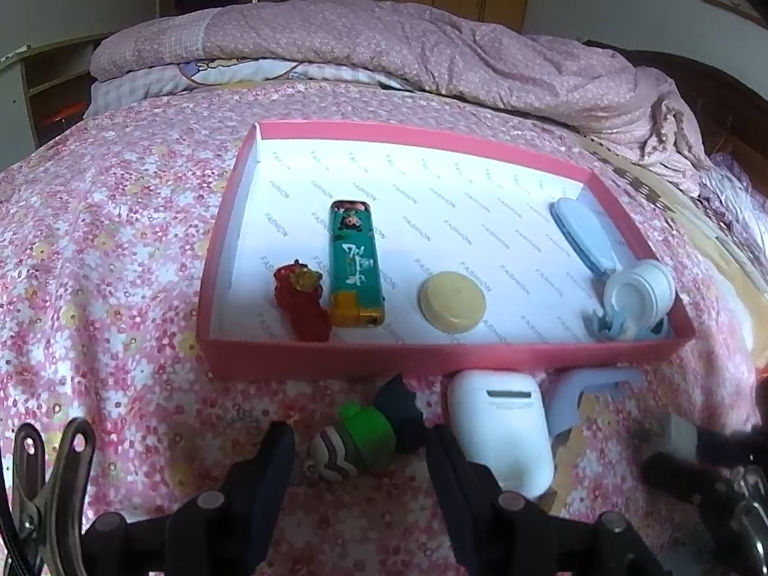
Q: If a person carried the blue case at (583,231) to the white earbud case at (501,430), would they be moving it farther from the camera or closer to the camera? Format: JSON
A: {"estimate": "closer"}
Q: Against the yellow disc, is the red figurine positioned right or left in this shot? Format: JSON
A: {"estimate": "left"}
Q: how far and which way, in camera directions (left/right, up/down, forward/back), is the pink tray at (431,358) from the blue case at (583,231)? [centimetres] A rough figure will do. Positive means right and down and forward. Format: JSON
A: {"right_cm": -13, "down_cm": 8, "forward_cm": -8}
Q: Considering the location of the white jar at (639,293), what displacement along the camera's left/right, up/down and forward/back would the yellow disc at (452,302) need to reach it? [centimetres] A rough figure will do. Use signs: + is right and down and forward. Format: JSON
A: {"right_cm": 12, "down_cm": -1, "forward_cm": 0}
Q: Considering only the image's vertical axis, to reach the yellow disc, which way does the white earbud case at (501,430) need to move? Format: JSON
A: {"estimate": "up"}
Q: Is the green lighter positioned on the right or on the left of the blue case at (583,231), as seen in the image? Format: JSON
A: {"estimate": "left"}
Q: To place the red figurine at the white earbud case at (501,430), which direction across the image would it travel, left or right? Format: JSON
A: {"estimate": "right"}
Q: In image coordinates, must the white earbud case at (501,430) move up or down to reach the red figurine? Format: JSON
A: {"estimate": "up"}
